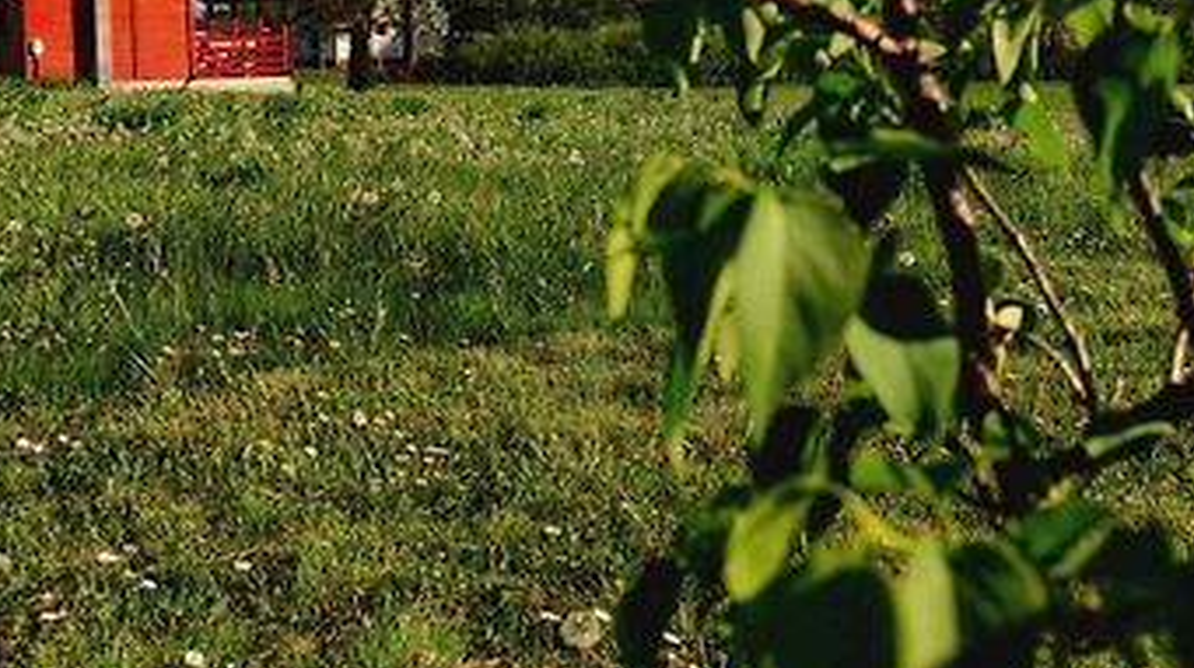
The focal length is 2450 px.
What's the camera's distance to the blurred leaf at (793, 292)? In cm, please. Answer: 74.6
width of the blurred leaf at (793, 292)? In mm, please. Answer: 37
